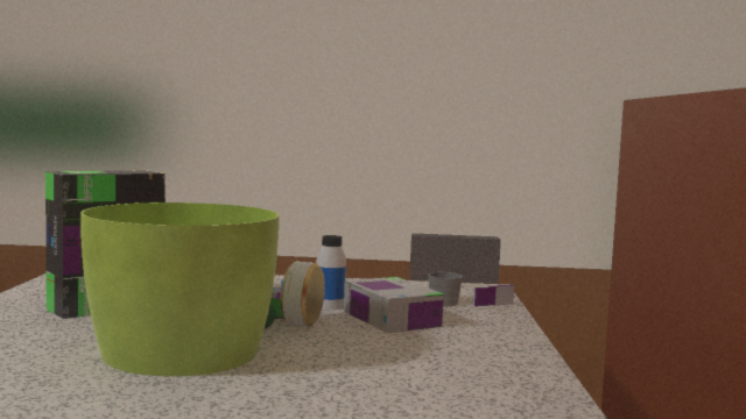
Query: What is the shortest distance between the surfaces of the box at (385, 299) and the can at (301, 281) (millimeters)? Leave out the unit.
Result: 45
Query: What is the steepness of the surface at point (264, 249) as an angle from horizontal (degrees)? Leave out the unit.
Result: 87
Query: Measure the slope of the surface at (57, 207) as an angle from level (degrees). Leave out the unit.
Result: 90
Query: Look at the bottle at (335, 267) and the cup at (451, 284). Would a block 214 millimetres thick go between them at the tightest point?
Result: No
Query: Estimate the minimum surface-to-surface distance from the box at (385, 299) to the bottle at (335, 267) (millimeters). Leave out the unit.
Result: 16
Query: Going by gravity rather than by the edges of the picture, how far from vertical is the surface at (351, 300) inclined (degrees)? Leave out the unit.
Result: 0
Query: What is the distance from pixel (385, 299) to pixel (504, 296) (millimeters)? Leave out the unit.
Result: 269
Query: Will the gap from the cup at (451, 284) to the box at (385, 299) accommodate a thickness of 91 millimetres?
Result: No
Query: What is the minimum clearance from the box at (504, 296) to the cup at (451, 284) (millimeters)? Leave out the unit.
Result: 20
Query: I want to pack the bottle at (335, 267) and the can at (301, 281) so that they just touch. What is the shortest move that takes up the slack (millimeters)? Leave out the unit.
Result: 51
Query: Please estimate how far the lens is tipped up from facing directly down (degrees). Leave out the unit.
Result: 84
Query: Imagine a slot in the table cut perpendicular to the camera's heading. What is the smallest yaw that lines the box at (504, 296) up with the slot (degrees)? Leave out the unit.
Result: 22
